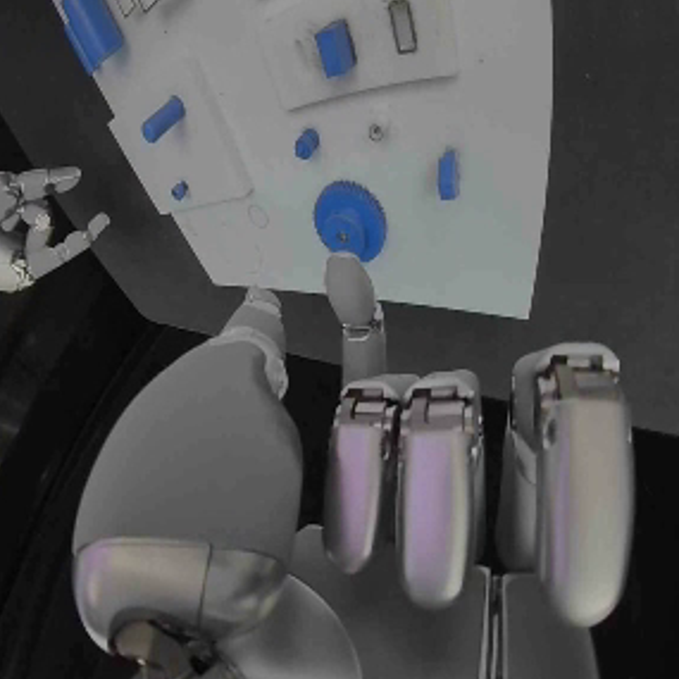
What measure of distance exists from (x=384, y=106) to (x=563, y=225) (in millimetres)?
135

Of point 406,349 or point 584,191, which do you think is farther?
point 406,349

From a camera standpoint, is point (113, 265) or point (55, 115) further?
point (113, 265)

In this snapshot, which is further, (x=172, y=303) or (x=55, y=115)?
(x=172, y=303)

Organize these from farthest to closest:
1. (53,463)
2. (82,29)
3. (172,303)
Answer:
1. (53,463)
2. (172,303)
3. (82,29)

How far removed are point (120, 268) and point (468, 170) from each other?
24.18 inches

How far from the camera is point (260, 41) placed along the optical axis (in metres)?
0.169

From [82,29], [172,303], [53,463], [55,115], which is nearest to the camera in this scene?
[82,29]

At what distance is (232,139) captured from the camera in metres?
0.242

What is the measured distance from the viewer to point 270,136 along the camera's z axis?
0.762ft

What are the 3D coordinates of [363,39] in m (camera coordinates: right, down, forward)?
(0.015, -0.134, 0.152)

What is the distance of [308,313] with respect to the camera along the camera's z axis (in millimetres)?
390

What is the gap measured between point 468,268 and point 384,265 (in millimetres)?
73

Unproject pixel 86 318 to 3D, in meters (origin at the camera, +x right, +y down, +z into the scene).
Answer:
(-1.057, -0.076, 1.109)

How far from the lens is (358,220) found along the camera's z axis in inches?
9.35

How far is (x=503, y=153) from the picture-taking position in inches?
6.80

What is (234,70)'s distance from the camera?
0.198m

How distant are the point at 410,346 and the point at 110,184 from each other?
0.429m

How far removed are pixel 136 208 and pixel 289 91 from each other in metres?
0.304

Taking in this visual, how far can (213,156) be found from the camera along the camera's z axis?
24.7 cm

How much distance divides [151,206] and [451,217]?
1.164 feet

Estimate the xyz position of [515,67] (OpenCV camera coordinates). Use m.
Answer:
(0.095, -0.115, 0.136)

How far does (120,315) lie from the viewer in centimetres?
126.0
